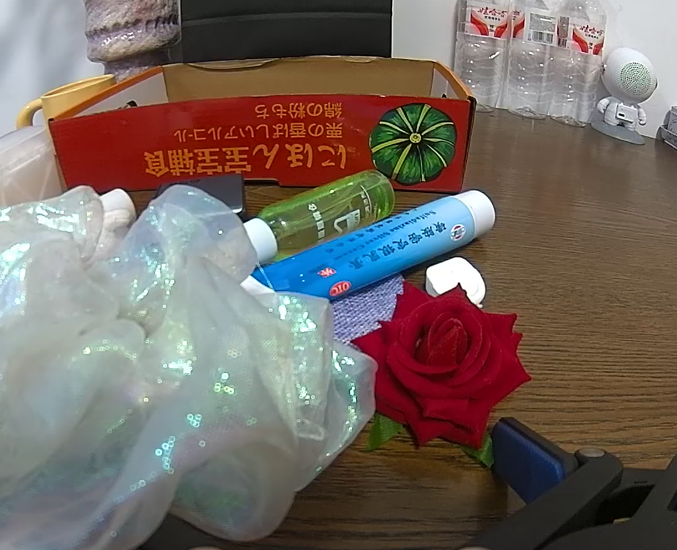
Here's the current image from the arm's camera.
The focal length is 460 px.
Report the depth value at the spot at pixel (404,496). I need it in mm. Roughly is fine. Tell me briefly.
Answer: Roughly 132 mm from the viewpoint.
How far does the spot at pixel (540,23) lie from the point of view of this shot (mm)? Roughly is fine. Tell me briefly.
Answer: Roughly 484 mm.
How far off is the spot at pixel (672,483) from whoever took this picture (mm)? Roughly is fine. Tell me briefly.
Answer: Estimated at 66 mm.
